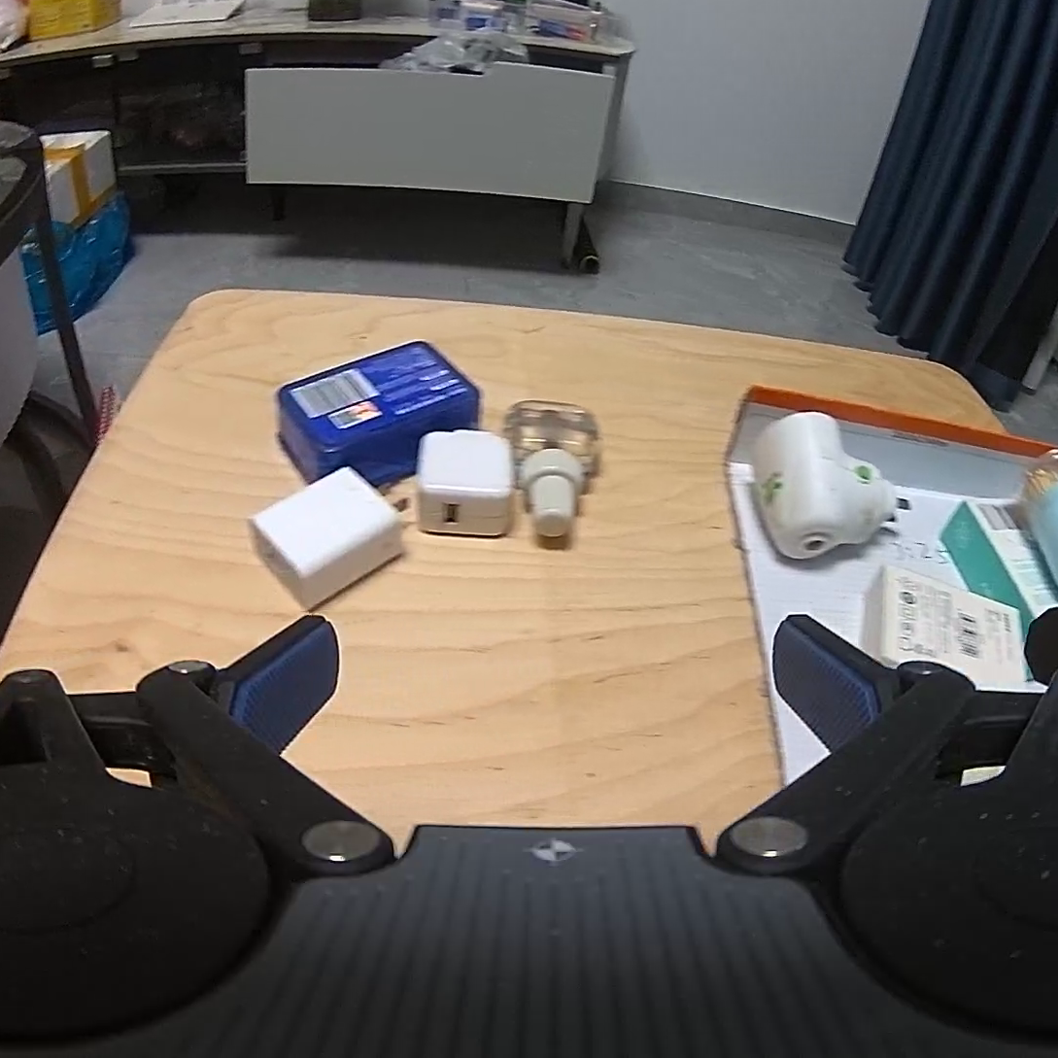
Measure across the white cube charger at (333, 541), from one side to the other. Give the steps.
Real span ≈ 4.3 cm
Edge pixels: (301, 491), (359, 581)
Span in the image = sqrt((359 - 301)^2 + (581 - 491)^2) = 107 px
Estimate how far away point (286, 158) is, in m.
1.073
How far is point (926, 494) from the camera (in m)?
0.384
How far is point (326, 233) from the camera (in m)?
1.374
